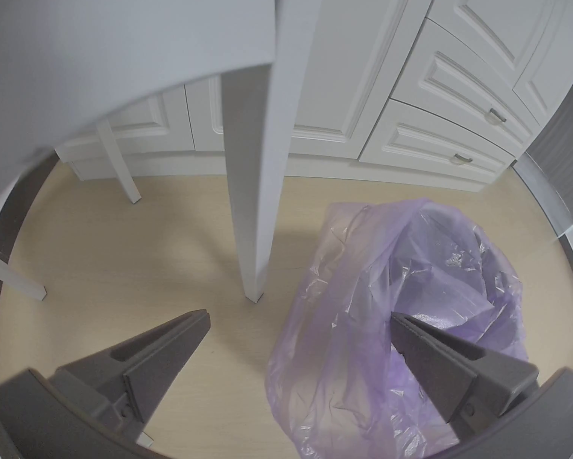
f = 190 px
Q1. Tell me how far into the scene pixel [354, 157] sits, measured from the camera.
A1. 0.470 metres

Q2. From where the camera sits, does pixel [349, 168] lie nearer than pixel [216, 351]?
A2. no

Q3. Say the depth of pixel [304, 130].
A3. 0.394 metres

